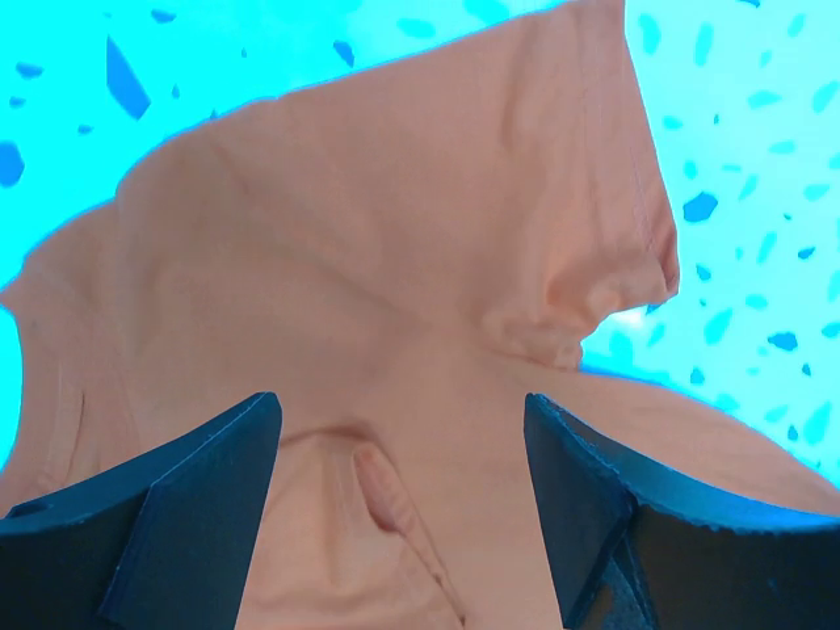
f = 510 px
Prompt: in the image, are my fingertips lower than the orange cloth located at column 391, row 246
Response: Yes.

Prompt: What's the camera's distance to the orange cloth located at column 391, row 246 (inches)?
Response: It's about 9.4 inches away.

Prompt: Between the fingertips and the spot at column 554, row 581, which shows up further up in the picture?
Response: The fingertips are further up in the picture.

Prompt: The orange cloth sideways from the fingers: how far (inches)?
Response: 0.3 inches to the left.

